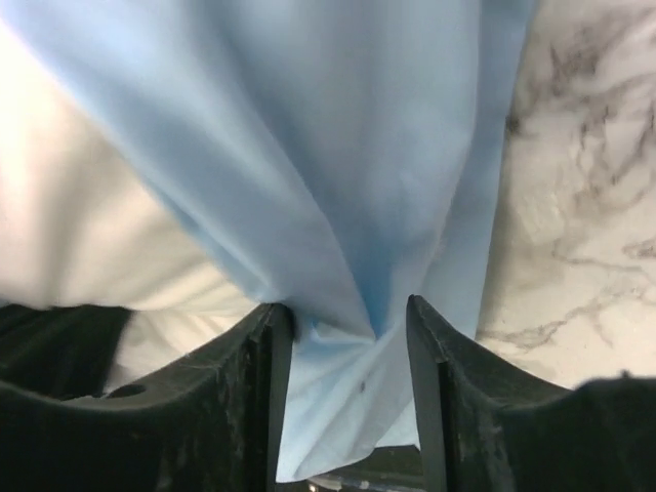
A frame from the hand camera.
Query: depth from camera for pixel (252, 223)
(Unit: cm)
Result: 12.9 cm
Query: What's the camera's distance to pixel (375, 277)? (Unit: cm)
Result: 16.1 cm
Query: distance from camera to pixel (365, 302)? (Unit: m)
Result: 0.159 m
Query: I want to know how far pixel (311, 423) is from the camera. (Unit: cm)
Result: 19.5 cm
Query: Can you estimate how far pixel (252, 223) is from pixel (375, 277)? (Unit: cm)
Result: 5.3 cm
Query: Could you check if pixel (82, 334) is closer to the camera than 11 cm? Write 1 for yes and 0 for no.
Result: 0
